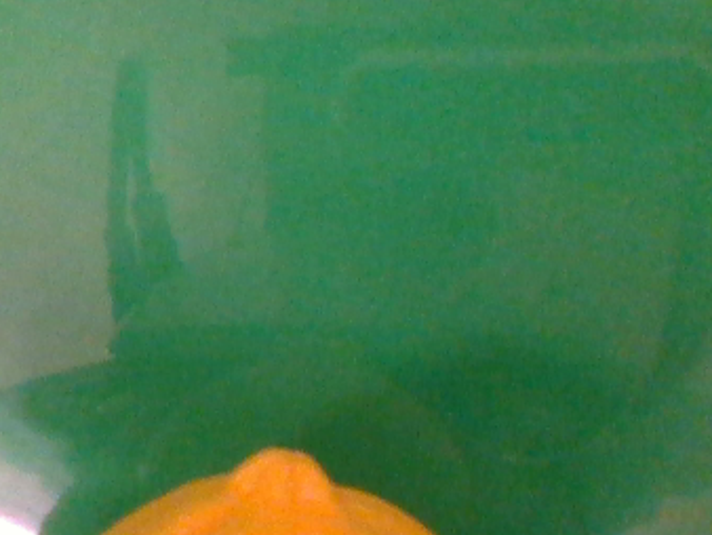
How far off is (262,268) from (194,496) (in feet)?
0.124

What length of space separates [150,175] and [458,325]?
41mm

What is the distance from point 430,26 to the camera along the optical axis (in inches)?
5.95

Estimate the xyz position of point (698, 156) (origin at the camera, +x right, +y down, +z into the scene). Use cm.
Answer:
(4.0, -1.3, 15.3)

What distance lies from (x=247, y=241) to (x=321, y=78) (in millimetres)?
21

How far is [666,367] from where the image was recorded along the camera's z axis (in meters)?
0.156

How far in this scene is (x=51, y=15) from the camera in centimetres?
15.1

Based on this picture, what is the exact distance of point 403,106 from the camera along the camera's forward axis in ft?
0.500

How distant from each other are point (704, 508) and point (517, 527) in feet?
0.072

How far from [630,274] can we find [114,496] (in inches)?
2.68

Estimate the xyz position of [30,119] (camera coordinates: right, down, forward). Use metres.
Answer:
(-0.039, -0.018, 0.153)

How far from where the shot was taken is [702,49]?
5.95 inches

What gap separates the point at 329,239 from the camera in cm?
15.4

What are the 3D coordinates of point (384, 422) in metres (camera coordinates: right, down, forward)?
(0.003, 0.019, 0.157)

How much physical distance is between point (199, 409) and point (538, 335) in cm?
4.2

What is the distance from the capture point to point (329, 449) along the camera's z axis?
0.517ft

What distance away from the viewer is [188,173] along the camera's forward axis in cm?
15.4

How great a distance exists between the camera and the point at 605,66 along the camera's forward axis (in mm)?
151
